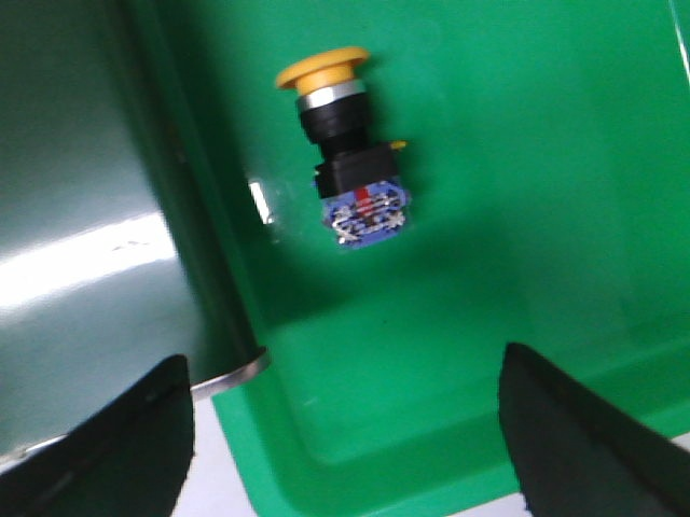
### What planar move lines the claw up with the green tray located at [540, 110], no forward motion in inches? No need to be exact. Digits only. Use signs: + is right and down.
3, -2

### What's the distance from my viewpoint to the green tray located at [540, 110] in inches? No need to be exact. Digits only.
10

